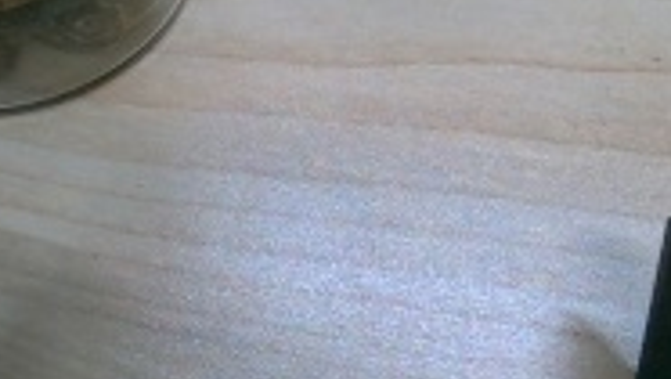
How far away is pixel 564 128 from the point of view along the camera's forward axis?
12.5 centimetres

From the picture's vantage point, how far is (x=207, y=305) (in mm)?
104

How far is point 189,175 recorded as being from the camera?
0.372 feet

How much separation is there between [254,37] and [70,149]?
0.115 feet

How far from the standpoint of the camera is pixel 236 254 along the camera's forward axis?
10.8cm

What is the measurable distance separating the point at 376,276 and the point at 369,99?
0.097ft

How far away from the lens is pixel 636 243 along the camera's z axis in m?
0.116

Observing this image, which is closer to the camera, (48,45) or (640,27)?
(48,45)

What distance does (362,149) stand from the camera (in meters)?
0.119

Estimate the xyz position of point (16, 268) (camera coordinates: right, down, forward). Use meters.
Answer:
(-0.044, 0.011, 0.103)

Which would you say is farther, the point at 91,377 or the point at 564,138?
the point at 564,138

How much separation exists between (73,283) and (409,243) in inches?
1.84

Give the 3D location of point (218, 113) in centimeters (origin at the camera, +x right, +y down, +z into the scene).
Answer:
(-1.8, -1.2, 11.9)

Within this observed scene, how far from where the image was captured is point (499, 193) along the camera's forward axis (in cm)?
11.8

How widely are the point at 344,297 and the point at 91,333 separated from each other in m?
0.034

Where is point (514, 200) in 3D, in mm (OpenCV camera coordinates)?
(25, 2, 117)

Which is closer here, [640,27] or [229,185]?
[229,185]

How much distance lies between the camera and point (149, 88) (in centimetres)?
12.0

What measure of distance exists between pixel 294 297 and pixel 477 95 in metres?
0.045

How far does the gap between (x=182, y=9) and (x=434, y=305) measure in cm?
6.3

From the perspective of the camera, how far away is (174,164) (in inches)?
4.49
